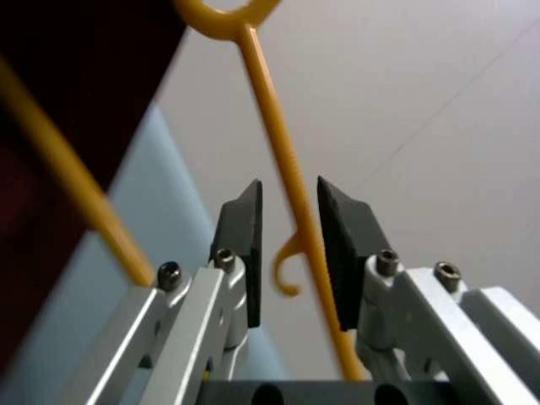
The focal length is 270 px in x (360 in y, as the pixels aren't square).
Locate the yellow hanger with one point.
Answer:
(289, 180)

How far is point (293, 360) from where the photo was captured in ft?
2.093

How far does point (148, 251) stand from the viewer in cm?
58.0
